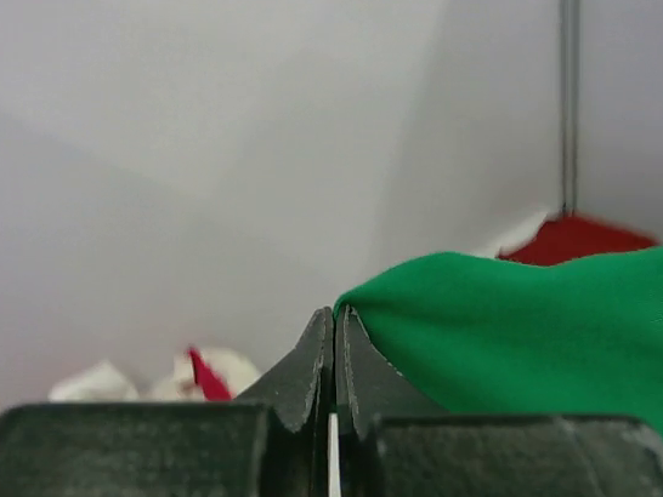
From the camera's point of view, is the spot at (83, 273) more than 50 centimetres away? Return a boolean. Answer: True
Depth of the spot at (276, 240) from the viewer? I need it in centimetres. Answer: 80.2 centimetres.
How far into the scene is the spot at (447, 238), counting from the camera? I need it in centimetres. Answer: 98.5 centimetres.
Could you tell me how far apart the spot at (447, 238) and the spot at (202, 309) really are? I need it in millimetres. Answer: 511 millimetres.
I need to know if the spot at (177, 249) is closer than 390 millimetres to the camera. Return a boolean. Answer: False
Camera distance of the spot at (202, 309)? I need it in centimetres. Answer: 78.4 centimetres.
